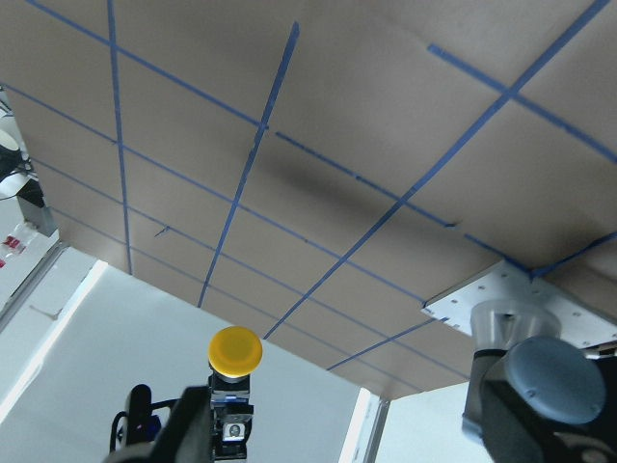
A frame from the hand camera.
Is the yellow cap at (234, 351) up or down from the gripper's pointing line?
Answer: In gripper coordinates, pointing straight at the yellow cap at (234, 351) requires the gripper to move down.
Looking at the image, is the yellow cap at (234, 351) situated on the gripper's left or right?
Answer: To reach the yellow cap at (234, 351), the hand has to go left.
